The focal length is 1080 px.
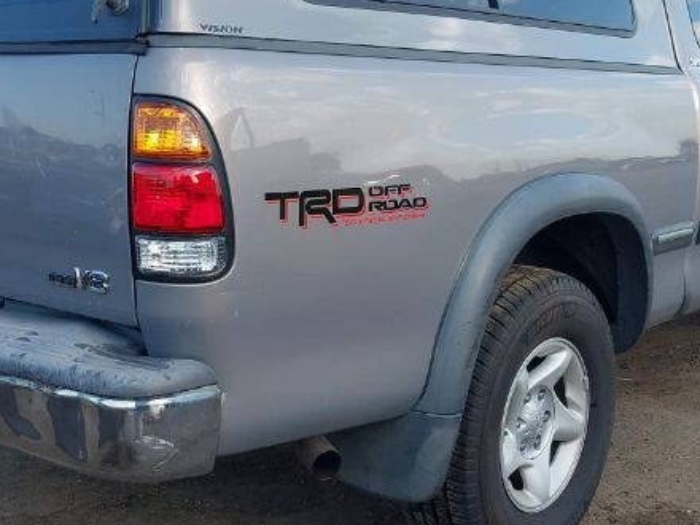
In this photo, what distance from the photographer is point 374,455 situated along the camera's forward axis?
2.77 meters

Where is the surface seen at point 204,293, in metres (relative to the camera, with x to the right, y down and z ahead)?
(-0.30, 0.06, 2.24)

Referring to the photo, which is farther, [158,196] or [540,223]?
[540,223]

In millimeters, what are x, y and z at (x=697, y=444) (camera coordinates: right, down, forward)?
(1346, 705, 4225)

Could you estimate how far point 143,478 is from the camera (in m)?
2.24

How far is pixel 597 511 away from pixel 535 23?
63.2 inches

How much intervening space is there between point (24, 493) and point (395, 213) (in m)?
1.87

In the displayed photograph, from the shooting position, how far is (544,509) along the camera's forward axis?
3.20 m

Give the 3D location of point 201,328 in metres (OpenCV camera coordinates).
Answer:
(-0.31, 0.14, 2.26)

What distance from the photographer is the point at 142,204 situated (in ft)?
7.33

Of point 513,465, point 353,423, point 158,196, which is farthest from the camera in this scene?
point 513,465

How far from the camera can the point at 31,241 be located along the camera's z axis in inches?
97.3

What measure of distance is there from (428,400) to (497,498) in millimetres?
406

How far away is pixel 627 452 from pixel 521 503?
1129 mm

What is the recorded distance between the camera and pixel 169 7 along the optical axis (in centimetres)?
223

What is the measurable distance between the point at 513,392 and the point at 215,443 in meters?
1.06

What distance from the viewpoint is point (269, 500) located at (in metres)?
3.64

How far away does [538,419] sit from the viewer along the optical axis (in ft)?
10.6

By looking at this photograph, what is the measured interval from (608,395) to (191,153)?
1770 millimetres

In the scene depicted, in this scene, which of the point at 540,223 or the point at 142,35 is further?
the point at 540,223

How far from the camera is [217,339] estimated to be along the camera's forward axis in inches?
89.5

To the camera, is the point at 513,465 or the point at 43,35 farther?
the point at 513,465

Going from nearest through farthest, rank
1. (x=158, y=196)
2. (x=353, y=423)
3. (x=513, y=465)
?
(x=158, y=196), (x=353, y=423), (x=513, y=465)
